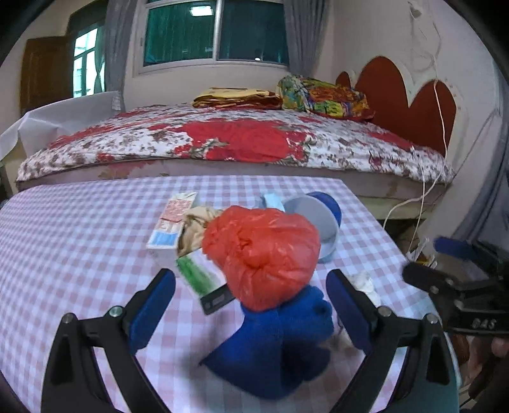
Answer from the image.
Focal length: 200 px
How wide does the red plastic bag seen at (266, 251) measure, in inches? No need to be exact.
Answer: 3 in
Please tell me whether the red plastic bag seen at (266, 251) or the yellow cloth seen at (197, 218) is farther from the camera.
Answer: The yellow cloth
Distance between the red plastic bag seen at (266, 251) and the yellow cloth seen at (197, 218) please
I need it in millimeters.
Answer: 110 mm
